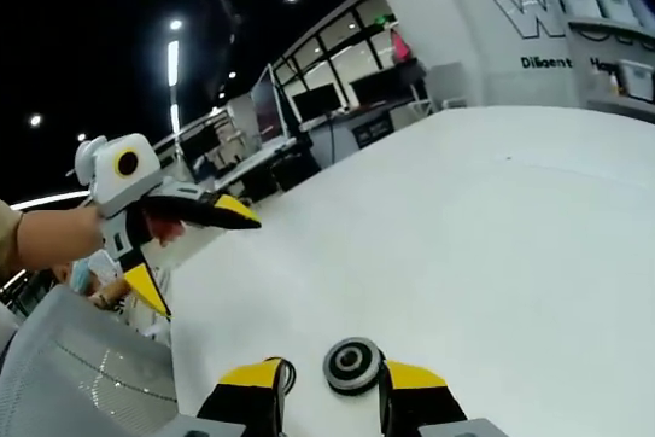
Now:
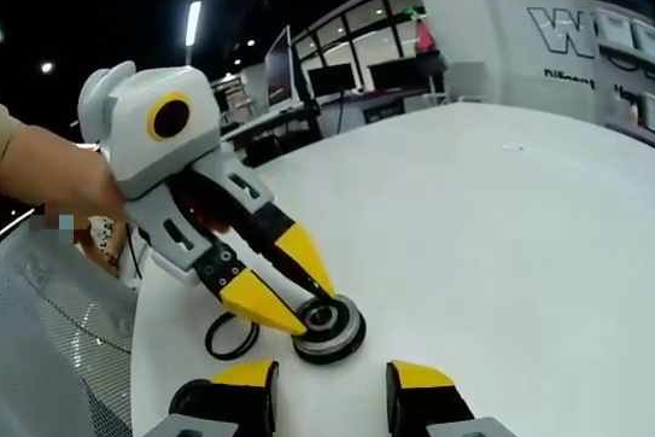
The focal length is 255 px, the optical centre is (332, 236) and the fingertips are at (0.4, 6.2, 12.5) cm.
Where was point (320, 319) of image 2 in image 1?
[348, 361]
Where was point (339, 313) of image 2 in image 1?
[363, 354]
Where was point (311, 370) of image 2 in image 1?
[343, 400]
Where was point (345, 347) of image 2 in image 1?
[371, 381]
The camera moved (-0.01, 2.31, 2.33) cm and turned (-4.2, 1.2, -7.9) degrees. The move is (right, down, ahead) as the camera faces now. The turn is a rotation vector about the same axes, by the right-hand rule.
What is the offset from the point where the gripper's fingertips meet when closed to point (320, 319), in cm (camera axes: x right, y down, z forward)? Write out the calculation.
In image 1: (348, 361)
Lens distortion: too large to triangulate
Estimated depth ≈ 13.9 cm
Right of the camera ≈ -0.7 cm
Down from the camera ≈ 4.7 cm
Offset = (right, down, depth) − fingertips = (-0.7, 4.7, 13.9) − (0.4, 6.2, 12.5) = (-1.1, -1.5, 1.4) cm
Between the fingers? maybe
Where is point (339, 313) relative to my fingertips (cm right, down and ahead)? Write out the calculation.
In image 1: (363, 354)
Lens distortion: too large to triangulate
Estimated depth ≈ 13.9 cm
Right of the camera = (x − centre x) × depth ÷ focal length = (339 − 332) × 13.9 ÷ 255 = 0.4 cm
Down from the camera = (y − centre y) × depth ÷ focal length = (313 − 236) × 13.9 ÷ 255 = 4.2 cm
Offset = (right, down, depth) − fingertips = (0.4, 4.2, 13.9) − (0.4, 6.2, 12.5) = (0.0, -2.0, 1.4) cm
Between the fingers? no
